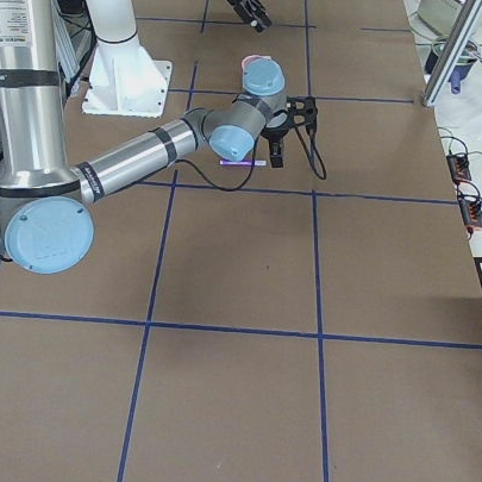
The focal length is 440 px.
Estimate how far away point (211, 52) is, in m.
1.600
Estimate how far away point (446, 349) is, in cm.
98.7
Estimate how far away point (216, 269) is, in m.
1.101
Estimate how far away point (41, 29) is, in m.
0.583
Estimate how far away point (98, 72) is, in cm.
143.8
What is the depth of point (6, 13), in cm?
56.0
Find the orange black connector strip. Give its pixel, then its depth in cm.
(473, 208), 128.1 cm
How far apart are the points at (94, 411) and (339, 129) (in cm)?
102.8
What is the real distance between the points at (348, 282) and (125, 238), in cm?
57.9
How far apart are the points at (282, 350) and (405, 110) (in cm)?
90.0
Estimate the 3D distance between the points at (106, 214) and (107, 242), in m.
0.086
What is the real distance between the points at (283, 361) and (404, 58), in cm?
117.2
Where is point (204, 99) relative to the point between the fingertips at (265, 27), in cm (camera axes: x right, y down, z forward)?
-19.8, 19.8, 9.9
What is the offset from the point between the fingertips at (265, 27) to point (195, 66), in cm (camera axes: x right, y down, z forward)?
-23.3, 5.6, 20.1
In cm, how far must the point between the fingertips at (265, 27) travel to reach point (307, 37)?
35.2
